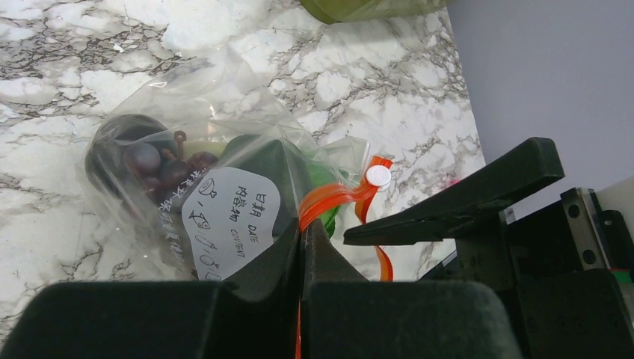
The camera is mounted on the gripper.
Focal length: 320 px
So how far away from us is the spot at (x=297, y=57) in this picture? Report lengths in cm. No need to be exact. approx. 43 centimeters
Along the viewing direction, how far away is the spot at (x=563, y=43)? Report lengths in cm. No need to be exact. approx. 59 centimeters
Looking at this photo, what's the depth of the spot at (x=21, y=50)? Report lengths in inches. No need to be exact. approx. 10 inches
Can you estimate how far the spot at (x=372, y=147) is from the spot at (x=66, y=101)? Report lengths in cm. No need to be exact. approx. 37 centimeters
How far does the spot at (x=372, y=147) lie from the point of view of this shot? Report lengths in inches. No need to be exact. approx. 20 inches
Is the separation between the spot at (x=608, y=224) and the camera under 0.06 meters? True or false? false
